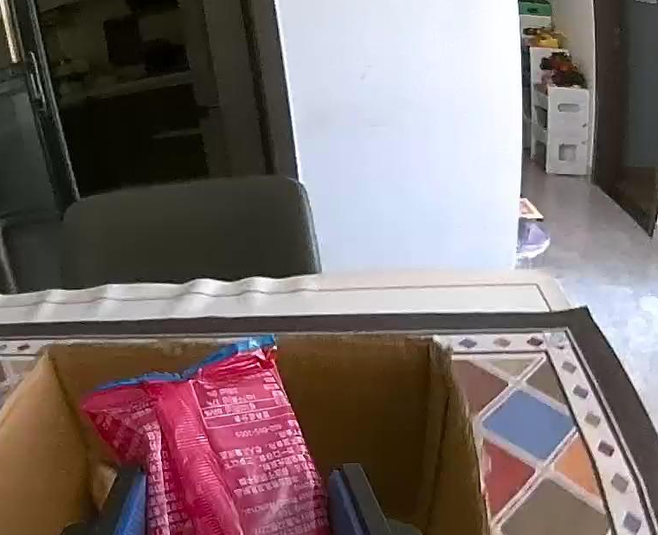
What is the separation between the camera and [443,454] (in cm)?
26.2

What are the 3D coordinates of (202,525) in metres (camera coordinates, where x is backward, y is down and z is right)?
(-0.098, 0.053, -0.025)

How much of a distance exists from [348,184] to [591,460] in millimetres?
1109

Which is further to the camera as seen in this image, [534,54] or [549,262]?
[534,54]

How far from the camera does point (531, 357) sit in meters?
0.50

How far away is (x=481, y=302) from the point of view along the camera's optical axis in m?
0.59

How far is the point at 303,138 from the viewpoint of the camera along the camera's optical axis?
1.35 meters

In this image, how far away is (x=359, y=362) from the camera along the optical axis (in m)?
0.28

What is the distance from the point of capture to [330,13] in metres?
1.20

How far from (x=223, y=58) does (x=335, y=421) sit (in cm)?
137.0

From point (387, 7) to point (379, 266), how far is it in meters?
0.71

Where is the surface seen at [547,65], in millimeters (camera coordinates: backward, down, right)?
(-3274, -1401, 1531)

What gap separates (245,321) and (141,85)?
9.958 ft

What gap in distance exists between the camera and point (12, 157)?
1526mm

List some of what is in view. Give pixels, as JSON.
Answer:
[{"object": "box", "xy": [458, 455]}]

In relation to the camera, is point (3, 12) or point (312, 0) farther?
point (3, 12)

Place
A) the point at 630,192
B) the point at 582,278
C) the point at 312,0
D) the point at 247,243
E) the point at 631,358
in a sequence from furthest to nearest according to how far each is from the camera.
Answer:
the point at 630,192 → the point at 582,278 → the point at 631,358 → the point at 312,0 → the point at 247,243

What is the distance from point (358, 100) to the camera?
130.5 centimetres
